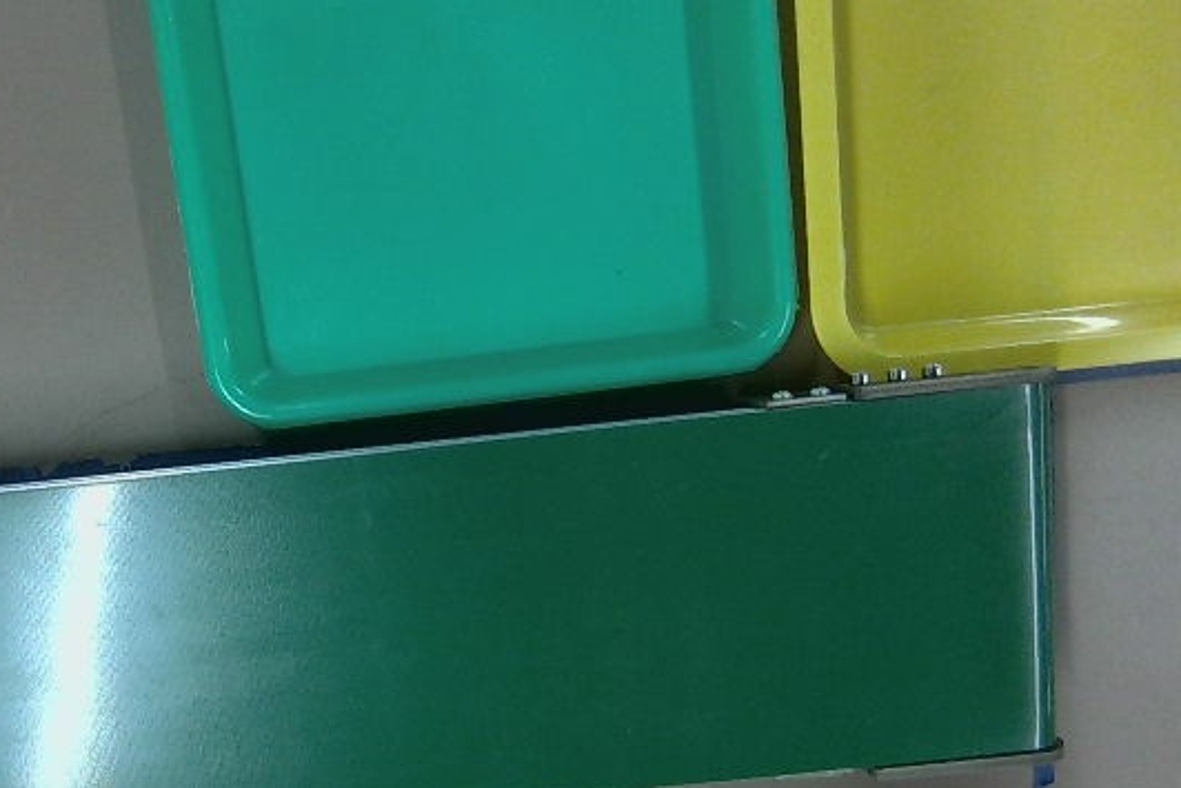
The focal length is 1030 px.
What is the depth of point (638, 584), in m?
0.410
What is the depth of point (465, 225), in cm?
45.4
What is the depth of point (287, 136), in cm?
44.7
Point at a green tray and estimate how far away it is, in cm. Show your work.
Position in the image: (487, 192)
Opposite edges: (184, 206), (786, 164)
Size in pixels = √((786 − 184)² + (206 − 164)²) = 603 px
Actual size ≈ 25.1 cm
Depth = focal length × actual size / size in pixels = 1030 × 25.1 / 603 = 42.9 cm
